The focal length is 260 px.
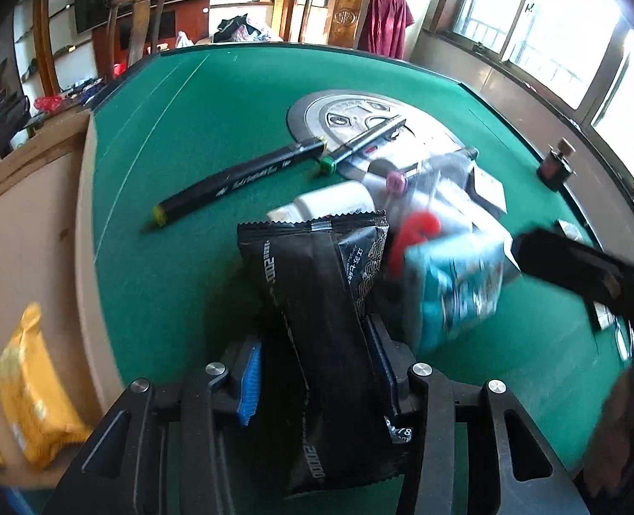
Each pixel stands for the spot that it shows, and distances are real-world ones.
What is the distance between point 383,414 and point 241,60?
52.7 cm

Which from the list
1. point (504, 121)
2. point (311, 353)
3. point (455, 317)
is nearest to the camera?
point (311, 353)

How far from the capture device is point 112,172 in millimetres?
173

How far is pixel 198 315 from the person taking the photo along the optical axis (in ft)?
0.414

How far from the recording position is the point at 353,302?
96 millimetres

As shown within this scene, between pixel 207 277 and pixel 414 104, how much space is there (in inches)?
15.02

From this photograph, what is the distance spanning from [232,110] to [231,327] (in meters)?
0.234

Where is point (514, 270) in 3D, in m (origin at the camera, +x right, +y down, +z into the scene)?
(0.142, 0.009, 0.149)

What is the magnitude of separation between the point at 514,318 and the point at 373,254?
5.56 inches

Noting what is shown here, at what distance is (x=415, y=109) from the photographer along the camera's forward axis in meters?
0.321

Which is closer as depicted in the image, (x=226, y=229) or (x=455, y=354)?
(x=455, y=354)

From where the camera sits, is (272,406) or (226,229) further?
(226,229)

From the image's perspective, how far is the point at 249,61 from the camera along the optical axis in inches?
13.94

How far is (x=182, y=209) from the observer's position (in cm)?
15.3

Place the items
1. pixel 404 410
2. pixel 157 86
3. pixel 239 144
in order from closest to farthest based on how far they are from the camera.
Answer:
1. pixel 404 410
2. pixel 239 144
3. pixel 157 86

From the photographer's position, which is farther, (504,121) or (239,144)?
(504,121)

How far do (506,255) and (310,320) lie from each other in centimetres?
14.7

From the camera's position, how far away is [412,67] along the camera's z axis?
506 mm

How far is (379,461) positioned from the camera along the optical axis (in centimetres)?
6.7

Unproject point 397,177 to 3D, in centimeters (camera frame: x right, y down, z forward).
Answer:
(4.9, -4.9, 14.9)

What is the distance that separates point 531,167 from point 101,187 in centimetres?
59.9

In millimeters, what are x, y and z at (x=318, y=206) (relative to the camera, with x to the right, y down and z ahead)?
(1, -26, 134)

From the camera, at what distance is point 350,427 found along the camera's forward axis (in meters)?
0.074
